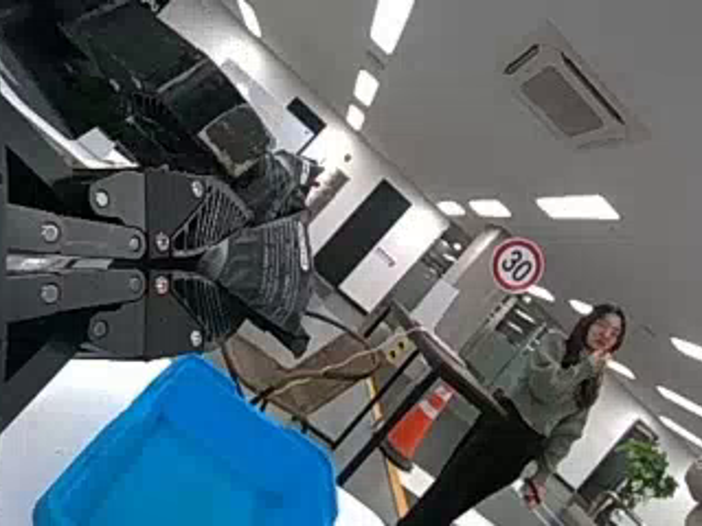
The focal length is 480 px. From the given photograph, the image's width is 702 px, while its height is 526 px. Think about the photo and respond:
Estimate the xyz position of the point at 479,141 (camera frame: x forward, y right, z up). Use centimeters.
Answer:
(434.0, 120.3, 114.1)

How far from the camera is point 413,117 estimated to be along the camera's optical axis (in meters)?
5.012

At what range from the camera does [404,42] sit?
3956 millimetres

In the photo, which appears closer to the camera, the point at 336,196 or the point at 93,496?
the point at 93,496

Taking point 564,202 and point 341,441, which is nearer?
point 341,441

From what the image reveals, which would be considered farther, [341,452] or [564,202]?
[564,202]

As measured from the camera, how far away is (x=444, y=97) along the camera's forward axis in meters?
4.160

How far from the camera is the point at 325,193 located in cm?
685.3

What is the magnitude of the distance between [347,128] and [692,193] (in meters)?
4.867

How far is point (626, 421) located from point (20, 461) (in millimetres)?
7405

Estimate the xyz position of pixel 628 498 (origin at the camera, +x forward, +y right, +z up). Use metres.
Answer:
(5.810, 3.610, -3.081)

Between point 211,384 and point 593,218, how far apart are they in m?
4.017

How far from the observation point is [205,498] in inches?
20.70

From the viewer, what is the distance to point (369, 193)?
6890 millimetres

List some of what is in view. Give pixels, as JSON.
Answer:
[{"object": "packet", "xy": [273, 268]}]

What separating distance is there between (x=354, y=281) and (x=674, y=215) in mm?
4456

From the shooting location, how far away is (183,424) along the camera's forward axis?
581 mm

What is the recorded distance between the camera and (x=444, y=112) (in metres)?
4.414
